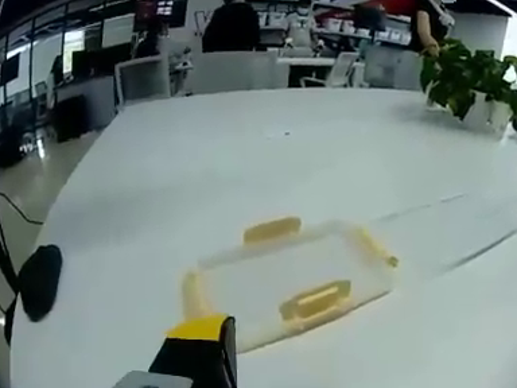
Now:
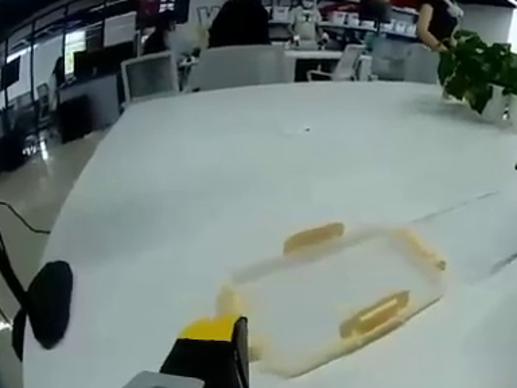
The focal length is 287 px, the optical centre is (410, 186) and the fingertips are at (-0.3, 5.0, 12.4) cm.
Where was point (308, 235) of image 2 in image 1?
[267, 227]
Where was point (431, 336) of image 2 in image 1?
[373, 326]
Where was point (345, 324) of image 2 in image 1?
[284, 306]
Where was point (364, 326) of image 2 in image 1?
[304, 310]
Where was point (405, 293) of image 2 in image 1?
[347, 282]
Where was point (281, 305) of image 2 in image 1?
[237, 289]
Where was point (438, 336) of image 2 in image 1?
[380, 326]
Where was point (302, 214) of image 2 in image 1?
[268, 211]
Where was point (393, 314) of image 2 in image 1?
[335, 302]
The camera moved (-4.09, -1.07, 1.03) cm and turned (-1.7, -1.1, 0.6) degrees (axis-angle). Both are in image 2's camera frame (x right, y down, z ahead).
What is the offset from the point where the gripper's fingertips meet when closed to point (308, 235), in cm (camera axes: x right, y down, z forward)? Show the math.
Match in image 1: (267, 227)
Lens distortion: too large to triangulate
Depth ≈ 24.0 cm
Right of the camera ≈ -9.0 cm
Down from the camera ≈ 4.3 cm
From the fingertips = (right, down, depth) − fingertips = (-9.0, 4.3, 24.0) − (-0.3, 5.0, 12.4) = (-8.7, -0.7, 11.6) cm
Between the fingers? no
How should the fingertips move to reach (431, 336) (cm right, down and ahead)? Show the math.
Match in image 1: (373, 326)
Lens distortion: too large to triangulate
Depth ≈ 20.4 cm
Right of the camera ≈ 1.7 cm
Down from the camera ≈ 11.8 cm
From the fingertips = (right, down, depth) − fingertips = (1.7, 11.8, 20.4) − (-0.3, 5.0, 12.4) = (2.0, 6.8, 8.0) cm
Between the fingers? no
